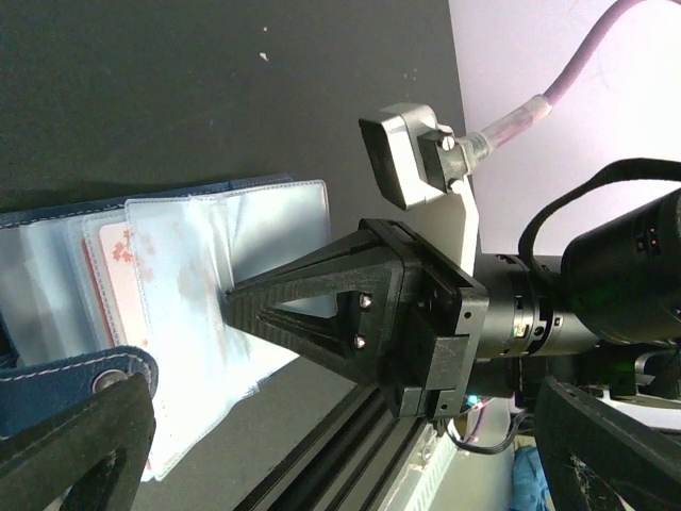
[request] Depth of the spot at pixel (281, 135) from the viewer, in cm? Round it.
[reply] It's about 25cm away.
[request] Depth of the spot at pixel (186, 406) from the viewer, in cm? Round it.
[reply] It's about 16cm away.
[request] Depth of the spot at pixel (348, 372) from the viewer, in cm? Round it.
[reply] It's about 19cm away.
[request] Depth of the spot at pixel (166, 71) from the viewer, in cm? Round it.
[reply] It's about 18cm away.
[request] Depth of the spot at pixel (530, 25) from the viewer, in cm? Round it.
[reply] It's about 65cm away.
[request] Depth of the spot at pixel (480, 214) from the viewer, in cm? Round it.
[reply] It's about 74cm away.
